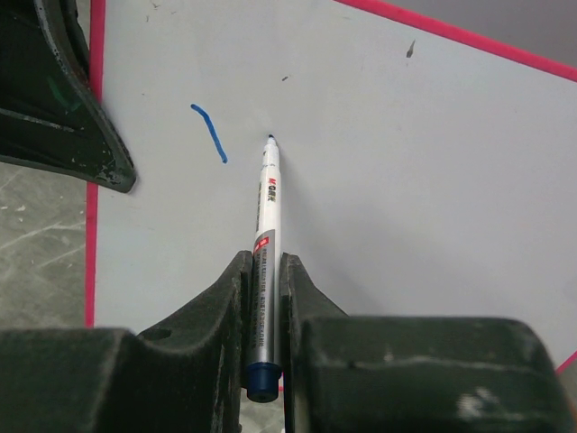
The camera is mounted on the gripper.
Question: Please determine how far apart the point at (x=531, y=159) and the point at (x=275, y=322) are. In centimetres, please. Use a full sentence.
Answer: A string stretched from the point at (x=531, y=159) to the point at (x=275, y=322) would measure 19.7cm.

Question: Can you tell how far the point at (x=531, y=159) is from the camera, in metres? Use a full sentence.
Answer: Measured from the camera, the point at (x=531, y=159) is 0.234m away.

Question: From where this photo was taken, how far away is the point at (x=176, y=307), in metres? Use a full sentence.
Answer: The distance from the camera to the point at (x=176, y=307) is 0.277m.

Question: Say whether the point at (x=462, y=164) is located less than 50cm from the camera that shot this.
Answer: yes

